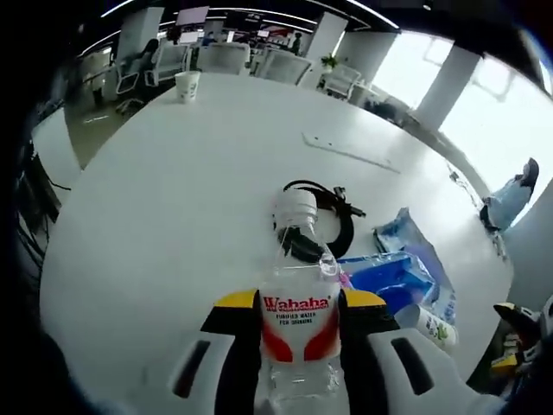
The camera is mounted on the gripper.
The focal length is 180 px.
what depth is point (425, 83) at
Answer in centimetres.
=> 192.9
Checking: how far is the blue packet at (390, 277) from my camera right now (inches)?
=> 7.5
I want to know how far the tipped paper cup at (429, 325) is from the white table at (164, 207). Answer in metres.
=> 0.322
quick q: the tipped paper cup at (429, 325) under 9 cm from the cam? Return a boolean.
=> False
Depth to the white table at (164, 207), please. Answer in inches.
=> 7.2
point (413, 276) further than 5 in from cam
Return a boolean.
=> True
